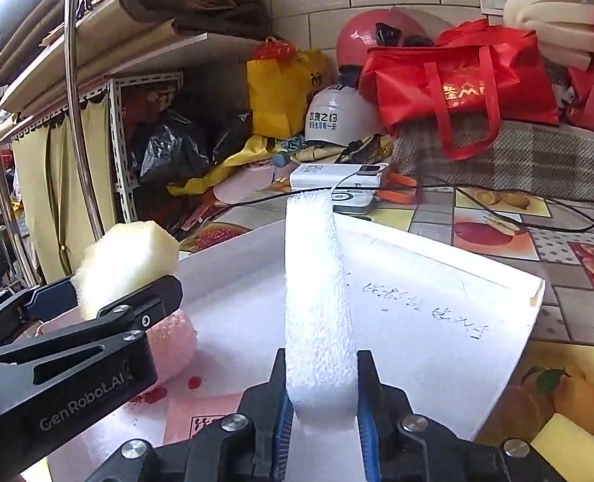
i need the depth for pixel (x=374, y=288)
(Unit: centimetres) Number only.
28.4
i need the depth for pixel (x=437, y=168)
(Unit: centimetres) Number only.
64.5
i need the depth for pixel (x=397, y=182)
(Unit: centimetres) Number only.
51.4
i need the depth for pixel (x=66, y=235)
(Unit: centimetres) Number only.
116.2
